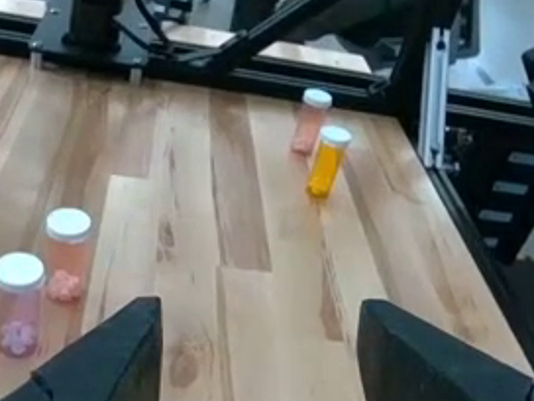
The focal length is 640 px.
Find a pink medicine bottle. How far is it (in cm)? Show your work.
Position in the image: (317, 99)
Endpoints: (302, 154), (319, 92)
Size in the image = sqrt((319 - 302)**2 + (154 - 92)**2) = 64 px
Actual size ~ 6.4 cm
Depth = focal length * actual size / size in the image = 640 * 6.4 / 64 = 64.0 cm
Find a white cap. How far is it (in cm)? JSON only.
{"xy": [20, 270], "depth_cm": 34.5}
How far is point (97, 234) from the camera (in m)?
0.479
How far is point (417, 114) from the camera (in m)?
0.722
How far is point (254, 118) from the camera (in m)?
0.685
